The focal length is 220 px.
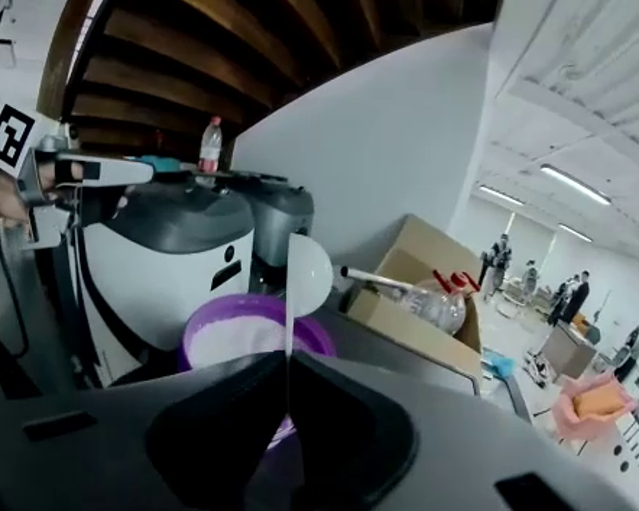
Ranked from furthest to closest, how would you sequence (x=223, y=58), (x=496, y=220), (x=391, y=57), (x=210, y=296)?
1. (x=496, y=220)
2. (x=391, y=57)
3. (x=223, y=58)
4. (x=210, y=296)

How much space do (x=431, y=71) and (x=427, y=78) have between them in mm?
59

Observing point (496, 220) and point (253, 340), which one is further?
point (496, 220)

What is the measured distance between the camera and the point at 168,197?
0.426 m

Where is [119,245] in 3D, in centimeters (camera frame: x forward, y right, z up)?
(35.3, -42.2, 1.8)

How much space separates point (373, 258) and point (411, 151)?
727 millimetres

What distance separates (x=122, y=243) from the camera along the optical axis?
0.353 metres

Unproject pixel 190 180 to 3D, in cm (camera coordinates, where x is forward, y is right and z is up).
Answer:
(53.6, -36.5, 21.4)

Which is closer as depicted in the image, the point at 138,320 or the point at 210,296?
the point at 138,320

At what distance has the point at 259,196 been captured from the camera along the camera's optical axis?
1016 mm

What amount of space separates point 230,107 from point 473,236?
5.664 m

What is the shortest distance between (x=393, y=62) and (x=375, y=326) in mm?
1501

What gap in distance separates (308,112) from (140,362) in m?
1.618

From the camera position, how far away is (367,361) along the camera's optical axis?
461 mm

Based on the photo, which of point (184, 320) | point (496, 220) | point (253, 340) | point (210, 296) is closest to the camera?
point (253, 340)

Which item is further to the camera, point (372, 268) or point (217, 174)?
point (372, 268)

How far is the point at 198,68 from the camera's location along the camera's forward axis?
0.785 m

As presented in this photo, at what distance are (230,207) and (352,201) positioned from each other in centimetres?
102.4

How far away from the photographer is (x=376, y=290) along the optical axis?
31.49 inches

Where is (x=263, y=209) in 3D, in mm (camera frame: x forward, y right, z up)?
(1017, -267, 224)

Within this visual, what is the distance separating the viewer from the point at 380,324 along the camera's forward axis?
725mm

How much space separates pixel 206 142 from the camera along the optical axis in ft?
1.923

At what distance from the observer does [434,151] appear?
119.0 cm
